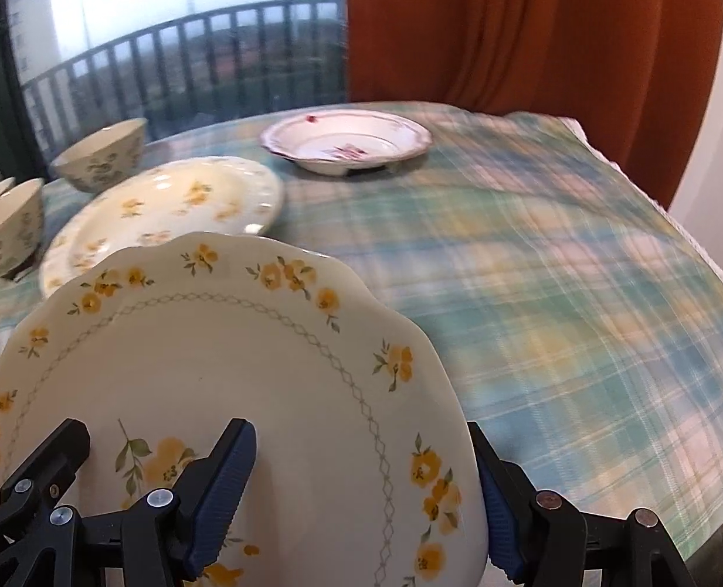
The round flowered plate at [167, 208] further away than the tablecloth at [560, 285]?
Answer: Yes
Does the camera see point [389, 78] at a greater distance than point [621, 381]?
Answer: Yes
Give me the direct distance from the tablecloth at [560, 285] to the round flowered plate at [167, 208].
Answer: I'd say 32.9 cm.
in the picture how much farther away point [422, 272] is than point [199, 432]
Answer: Estimated 12.2 cm.
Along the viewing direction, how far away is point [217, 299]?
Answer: That's 14.1 cm.
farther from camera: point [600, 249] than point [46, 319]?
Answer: Yes
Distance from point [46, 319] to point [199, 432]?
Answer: Around 9.7 cm.
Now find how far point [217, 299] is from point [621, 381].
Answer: Roughly 23.0 cm in a straight line.
